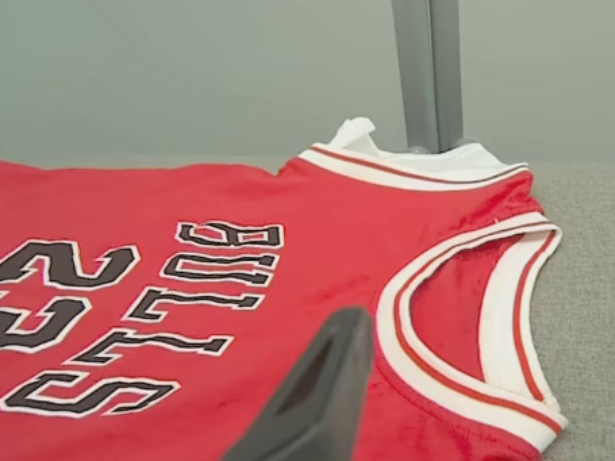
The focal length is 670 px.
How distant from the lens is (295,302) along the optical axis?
317 mm

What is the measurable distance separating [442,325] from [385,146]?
530 millimetres

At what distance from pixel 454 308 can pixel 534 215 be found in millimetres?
83

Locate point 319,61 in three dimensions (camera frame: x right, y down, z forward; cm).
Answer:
(1.6, -18.6, 76.8)

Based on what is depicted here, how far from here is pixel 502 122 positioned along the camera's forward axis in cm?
75.6

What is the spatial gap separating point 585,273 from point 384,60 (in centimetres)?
48.9

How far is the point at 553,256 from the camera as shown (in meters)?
0.325

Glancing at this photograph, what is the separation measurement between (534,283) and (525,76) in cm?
48.1

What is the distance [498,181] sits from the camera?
1.271 ft

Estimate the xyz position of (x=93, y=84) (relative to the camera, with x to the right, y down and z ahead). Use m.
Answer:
(-0.239, -0.167, 0.862)

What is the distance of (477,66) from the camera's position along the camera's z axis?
0.732 m

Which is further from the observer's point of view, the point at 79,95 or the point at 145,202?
the point at 79,95

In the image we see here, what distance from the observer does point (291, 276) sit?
0.338 meters

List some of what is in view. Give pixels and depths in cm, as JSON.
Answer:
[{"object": "garment", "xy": [18, 381], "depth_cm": 30.4}]

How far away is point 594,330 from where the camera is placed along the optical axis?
271 millimetres

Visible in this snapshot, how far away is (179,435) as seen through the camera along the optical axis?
25.7 cm

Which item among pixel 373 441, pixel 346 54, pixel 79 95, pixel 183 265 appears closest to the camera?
pixel 373 441

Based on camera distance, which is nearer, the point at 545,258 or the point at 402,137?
the point at 545,258
